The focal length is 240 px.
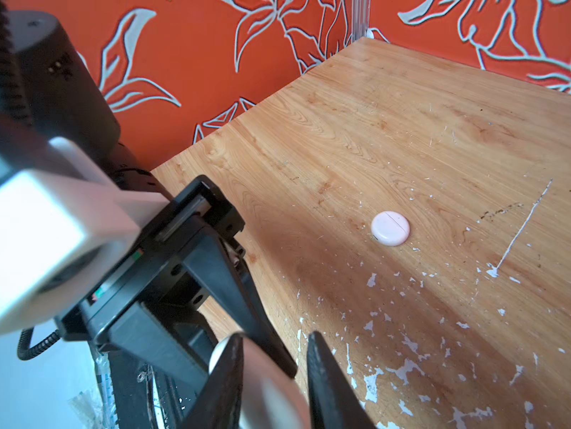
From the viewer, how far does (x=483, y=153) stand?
40.5cm

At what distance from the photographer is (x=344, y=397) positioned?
0.065 meters

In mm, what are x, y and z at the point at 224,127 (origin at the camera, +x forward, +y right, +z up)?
(596, -156, 206)

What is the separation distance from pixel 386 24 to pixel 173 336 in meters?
0.848

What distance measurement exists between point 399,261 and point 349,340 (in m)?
0.121

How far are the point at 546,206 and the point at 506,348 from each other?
199mm

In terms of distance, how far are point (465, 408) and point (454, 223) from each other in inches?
8.08

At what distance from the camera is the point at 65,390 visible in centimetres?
32.3

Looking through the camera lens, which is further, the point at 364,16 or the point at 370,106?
the point at 364,16

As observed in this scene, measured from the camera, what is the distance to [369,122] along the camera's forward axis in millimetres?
502

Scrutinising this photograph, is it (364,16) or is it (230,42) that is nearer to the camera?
(230,42)

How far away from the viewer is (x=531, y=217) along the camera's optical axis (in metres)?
0.335

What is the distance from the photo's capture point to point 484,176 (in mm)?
383

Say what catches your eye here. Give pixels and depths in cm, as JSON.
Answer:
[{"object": "small round pale pink case", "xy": [389, 228], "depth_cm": 34.4}]

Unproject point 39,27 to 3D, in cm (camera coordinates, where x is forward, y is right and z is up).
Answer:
(11.2, -12.3, 8.7)

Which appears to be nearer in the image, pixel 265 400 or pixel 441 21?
pixel 265 400

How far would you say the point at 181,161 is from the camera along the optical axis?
55.7 cm

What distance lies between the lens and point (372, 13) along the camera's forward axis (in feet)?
2.255
